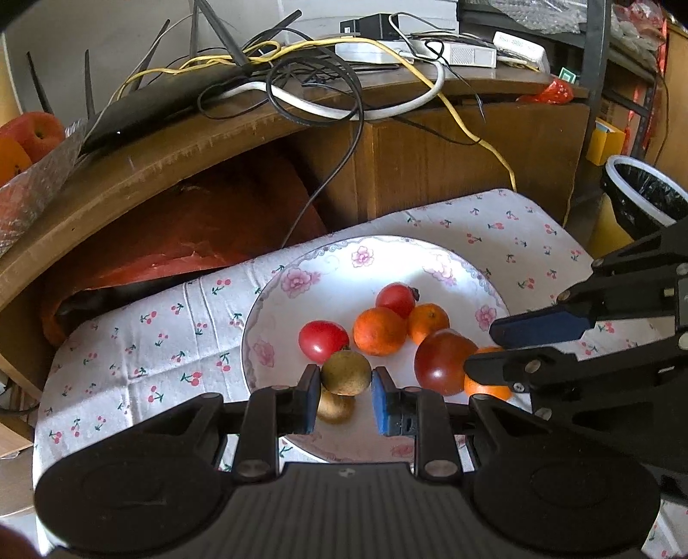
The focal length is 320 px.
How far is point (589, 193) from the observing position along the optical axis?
23.75 inches

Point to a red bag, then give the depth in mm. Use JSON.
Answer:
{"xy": [194, 232], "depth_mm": 274}

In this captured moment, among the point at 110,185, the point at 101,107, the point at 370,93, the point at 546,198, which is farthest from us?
the point at 546,198

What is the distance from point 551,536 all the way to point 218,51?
2.090 ft

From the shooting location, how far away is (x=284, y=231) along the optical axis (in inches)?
14.24

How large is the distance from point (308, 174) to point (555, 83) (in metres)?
0.373

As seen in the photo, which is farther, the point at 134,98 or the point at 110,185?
the point at 134,98

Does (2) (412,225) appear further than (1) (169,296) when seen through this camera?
Yes

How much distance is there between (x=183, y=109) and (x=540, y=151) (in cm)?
45.1

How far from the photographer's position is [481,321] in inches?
8.49

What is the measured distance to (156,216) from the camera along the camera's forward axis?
279 millimetres

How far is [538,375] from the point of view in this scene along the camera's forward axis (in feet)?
0.320

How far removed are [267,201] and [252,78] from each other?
162 millimetres

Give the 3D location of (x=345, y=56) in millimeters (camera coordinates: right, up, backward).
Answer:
(0, 371, -391)

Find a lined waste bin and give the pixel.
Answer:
(645,202)

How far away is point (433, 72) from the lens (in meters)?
0.279

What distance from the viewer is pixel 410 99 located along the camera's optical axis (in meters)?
0.238

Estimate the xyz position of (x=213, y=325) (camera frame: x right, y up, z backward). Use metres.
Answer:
(-0.111, -0.023, -0.253)

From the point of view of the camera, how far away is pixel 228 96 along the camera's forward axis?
0.812ft
